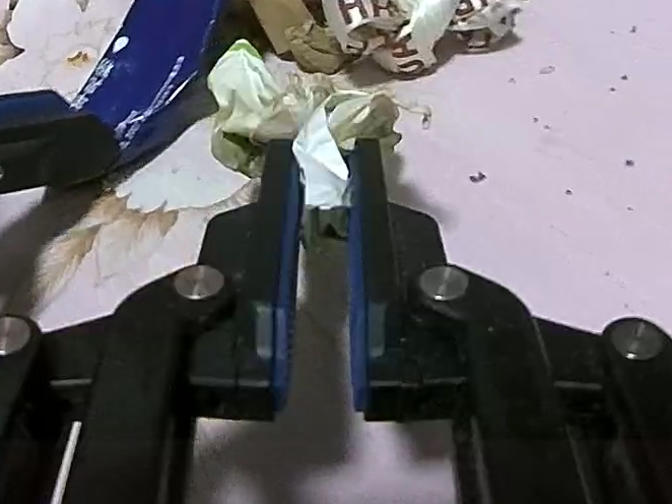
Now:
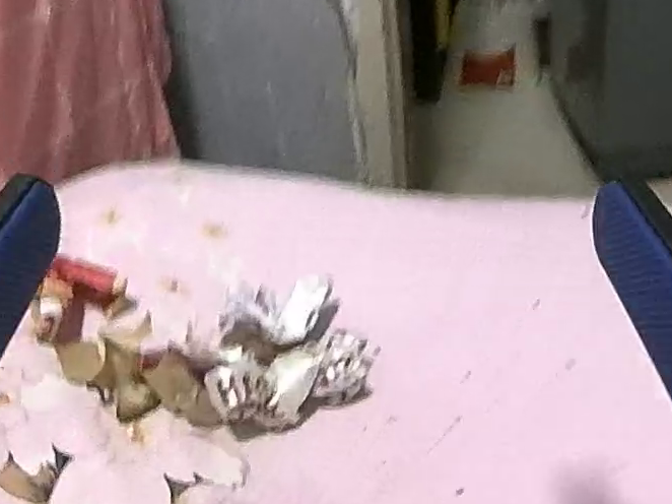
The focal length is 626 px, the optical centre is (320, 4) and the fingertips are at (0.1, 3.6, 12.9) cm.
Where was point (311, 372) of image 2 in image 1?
out of view
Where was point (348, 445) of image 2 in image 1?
[493, 98]
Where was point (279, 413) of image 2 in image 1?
[410, 49]
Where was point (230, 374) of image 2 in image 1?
out of view
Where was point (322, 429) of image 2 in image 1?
[461, 76]
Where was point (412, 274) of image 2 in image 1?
out of view
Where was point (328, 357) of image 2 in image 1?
out of view
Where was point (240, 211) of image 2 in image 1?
out of view
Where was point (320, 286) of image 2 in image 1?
out of view
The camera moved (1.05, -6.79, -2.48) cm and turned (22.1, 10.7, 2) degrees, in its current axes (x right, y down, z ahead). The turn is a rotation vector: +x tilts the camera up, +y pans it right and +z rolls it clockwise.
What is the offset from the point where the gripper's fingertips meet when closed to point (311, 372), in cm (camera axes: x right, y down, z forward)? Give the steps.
Match in image 1: out of view, so can't triangulate
Depth by eye ≈ 20.8 cm
Right of the camera ≈ -0.4 cm
Down from the camera ≈ 14.0 cm
Offset = (right, down, depth) − fingertips = (-0.4, 14.0, 20.8) − (0.1, 3.6, 12.9) = (-0.5, 10.4, 7.9) cm
Between the fingers? no
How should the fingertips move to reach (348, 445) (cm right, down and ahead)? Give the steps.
Match in image 1: (493, 98)
Lens distortion: too large to triangulate
Depth by eye ≈ 18.5 cm
Right of the camera ≈ 1.0 cm
Down from the camera ≈ 16.0 cm
Offset = (right, down, depth) − fingertips = (1.0, 16.0, 18.5) − (0.1, 3.6, 12.9) = (0.9, 12.4, 5.6) cm
Between the fingers? no
